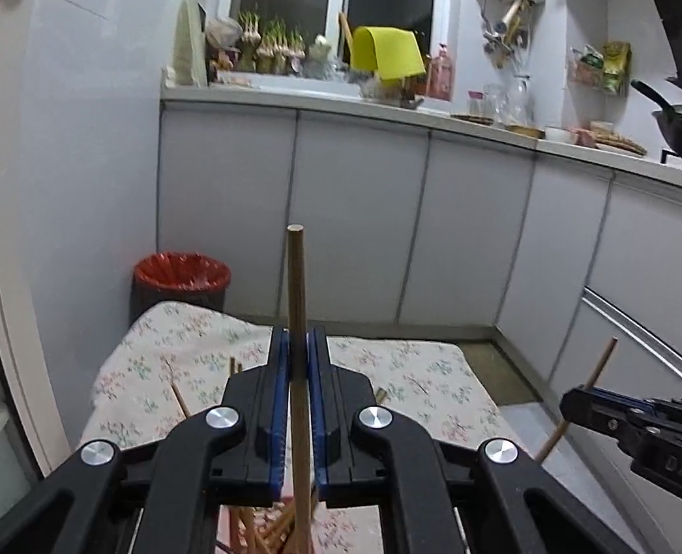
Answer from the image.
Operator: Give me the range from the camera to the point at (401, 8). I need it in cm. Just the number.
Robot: 155.1
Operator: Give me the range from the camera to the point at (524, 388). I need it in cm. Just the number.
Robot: 119.2
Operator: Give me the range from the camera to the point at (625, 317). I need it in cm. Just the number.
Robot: 79.7
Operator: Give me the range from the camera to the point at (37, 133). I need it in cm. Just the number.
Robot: 42.6
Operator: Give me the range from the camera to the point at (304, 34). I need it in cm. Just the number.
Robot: 152.1
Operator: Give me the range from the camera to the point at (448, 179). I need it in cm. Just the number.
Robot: 117.7
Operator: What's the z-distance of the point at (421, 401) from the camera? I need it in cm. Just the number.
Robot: 61.1
